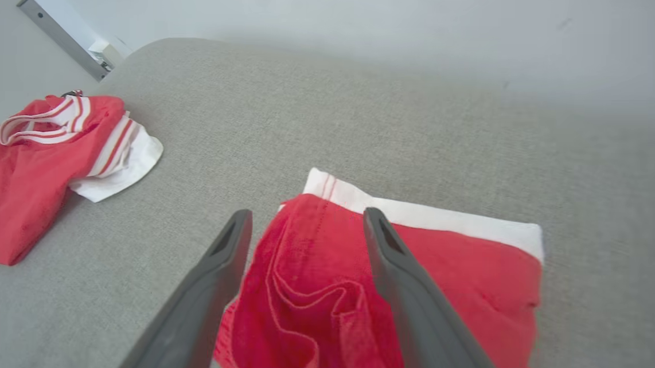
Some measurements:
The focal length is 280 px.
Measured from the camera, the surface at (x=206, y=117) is 31.4 centimetres away.
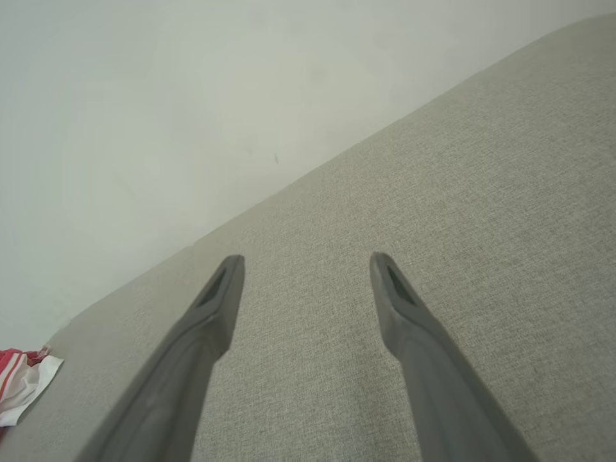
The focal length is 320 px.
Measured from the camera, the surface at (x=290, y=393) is 18.7 centimetres away.
